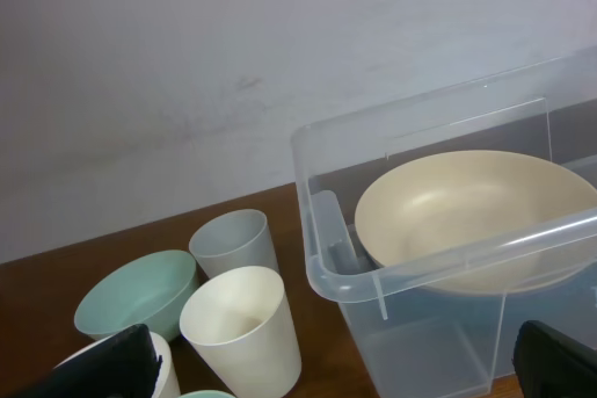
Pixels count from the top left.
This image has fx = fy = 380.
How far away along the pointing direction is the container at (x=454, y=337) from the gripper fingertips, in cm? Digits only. 9.3
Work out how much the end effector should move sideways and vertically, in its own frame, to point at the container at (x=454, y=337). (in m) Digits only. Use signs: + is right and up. [0.068, -0.090]
